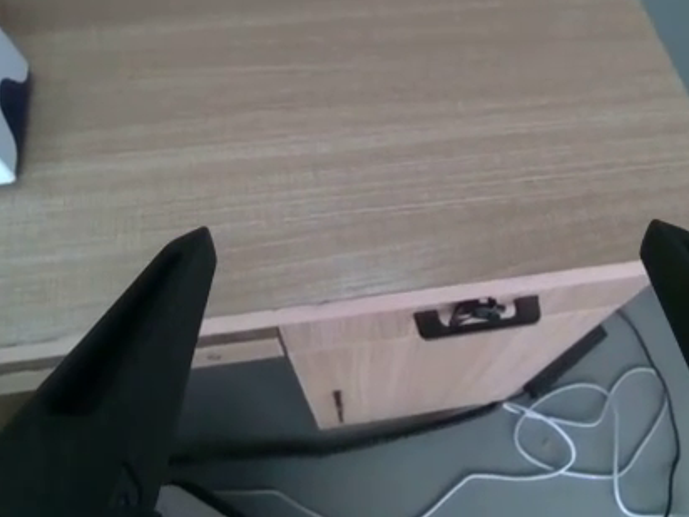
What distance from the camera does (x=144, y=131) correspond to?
422mm

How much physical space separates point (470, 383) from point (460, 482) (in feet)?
1.079

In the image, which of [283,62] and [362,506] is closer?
[283,62]

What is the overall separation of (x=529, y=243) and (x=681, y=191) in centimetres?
13.3

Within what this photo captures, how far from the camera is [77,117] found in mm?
428

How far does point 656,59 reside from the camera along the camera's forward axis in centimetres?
45.6

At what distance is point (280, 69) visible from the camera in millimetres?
450

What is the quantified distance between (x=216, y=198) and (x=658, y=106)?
0.361 meters

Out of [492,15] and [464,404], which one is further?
[464,404]

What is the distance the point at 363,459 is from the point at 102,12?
82.0 centimetres

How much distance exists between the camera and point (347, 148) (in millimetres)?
414

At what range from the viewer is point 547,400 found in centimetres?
105.7

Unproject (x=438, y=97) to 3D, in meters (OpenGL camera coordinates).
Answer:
(0.077, 0.129, -0.436)

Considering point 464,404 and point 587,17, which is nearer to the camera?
point 587,17

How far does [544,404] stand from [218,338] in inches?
32.26

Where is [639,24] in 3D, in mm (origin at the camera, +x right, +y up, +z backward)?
(267, 212, -476)

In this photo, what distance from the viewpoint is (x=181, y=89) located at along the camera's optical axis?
17.35 inches

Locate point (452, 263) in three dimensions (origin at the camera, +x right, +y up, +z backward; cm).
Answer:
(7.5, -0.3, -37.2)

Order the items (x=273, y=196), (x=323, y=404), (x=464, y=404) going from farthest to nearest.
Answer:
(x=464, y=404), (x=323, y=404), (x=273, y=196)

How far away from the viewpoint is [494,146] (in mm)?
415

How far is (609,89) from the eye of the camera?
1.448 feet

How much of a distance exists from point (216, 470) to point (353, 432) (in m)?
0.257

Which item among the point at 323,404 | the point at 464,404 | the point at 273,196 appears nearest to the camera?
the point at 273,196
